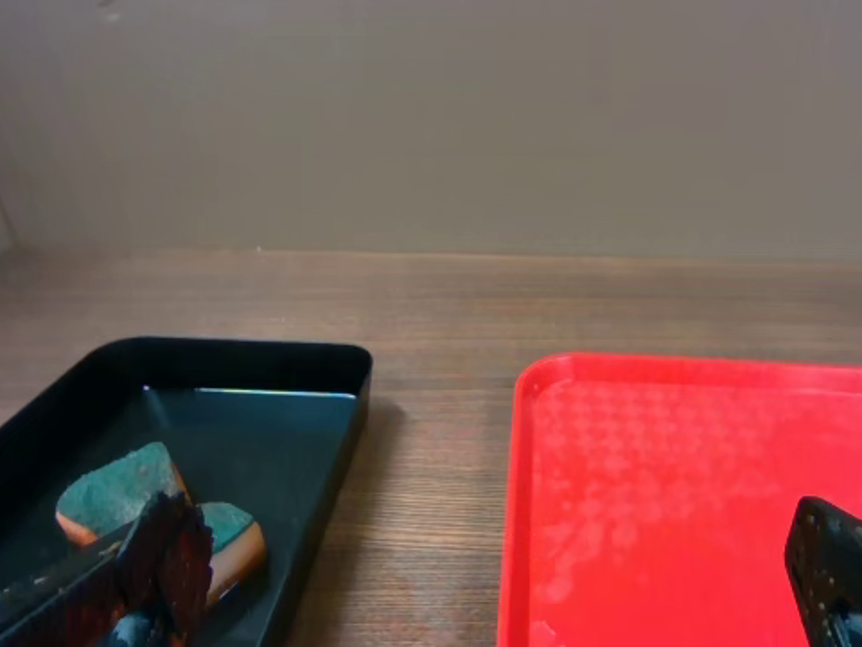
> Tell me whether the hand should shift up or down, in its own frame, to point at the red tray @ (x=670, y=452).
down
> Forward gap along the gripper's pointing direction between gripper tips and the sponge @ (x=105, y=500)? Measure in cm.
13.8
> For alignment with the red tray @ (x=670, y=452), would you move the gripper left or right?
right
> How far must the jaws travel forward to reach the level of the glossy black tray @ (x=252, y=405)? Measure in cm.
25.3
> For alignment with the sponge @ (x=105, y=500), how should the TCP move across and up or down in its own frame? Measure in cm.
left 18.6; down 12.3
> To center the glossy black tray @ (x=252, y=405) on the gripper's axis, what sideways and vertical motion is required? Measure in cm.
left 16.3; down 14.6
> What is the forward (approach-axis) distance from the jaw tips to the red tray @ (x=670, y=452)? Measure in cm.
21.5
